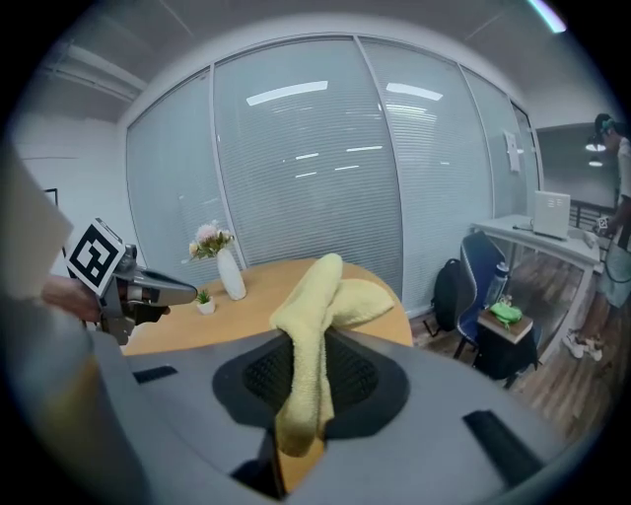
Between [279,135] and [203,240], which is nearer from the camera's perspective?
[203,240]

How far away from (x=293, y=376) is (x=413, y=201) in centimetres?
109.9

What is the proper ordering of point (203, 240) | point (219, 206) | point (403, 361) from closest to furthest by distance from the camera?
point (403, 361)
point (203, 240)
point (219, 206)

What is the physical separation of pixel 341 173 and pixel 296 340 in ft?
2.965

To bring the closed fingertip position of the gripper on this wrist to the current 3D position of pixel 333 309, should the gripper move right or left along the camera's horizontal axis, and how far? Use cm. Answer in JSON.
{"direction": "right", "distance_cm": 1.9}

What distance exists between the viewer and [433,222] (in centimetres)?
90.2

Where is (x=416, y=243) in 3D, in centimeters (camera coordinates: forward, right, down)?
(94.0, 70.5, -7.4)

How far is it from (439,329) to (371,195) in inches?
46.11

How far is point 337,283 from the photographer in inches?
4.59

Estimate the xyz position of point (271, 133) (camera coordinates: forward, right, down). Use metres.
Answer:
(0.720, -0.271, -0.713)

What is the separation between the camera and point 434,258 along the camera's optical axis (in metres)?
0.985

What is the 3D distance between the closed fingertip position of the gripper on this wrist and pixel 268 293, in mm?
476

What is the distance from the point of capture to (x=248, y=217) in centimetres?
85.8

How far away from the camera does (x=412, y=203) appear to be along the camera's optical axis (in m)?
0.860

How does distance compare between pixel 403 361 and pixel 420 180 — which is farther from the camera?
pixel 420 180

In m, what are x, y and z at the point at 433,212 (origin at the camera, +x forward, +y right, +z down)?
(0.882, 0.827, -0.293)

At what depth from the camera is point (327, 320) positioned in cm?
10.1

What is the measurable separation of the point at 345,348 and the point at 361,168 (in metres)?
0.949

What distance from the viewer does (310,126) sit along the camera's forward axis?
71.8cm

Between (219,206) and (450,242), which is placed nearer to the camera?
(219,206)

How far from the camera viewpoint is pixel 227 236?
48.8 centimetres

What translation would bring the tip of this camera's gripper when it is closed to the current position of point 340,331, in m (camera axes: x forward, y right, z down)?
(-0.012, 0.023, 0.001)

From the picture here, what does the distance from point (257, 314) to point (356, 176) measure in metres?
0.865

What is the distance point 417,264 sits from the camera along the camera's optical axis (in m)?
0.990

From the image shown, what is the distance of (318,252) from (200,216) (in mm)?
825

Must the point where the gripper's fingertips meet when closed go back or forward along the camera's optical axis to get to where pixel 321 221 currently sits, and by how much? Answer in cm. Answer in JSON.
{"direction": "forward", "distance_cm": 77.6}

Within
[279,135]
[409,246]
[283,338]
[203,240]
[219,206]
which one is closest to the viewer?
[283,338]
